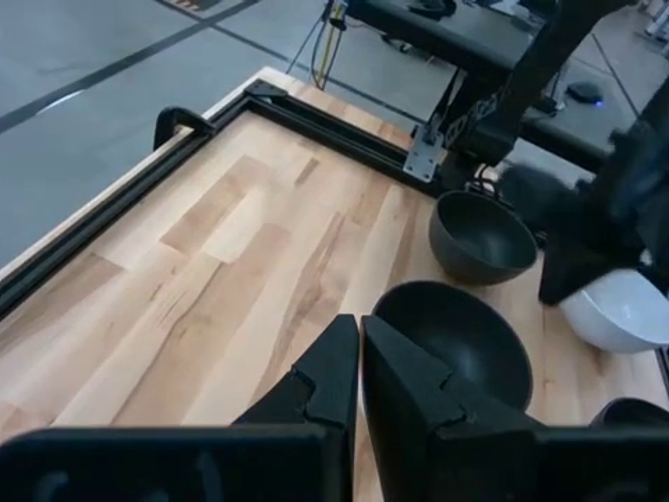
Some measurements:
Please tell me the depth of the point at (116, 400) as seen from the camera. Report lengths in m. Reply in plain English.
The estimated depth of the point at (116, 400) from the camera is 0.374 meters.
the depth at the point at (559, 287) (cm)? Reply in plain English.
From the viewpoint of this photo, the point at (559, 287) is 37.4 centimeters away.
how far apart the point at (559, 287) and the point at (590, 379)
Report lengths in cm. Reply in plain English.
The point at (590, 379) lies at a distance from the point at (559, 287) of about 28.3 centimeters.
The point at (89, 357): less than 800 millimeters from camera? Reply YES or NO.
YES
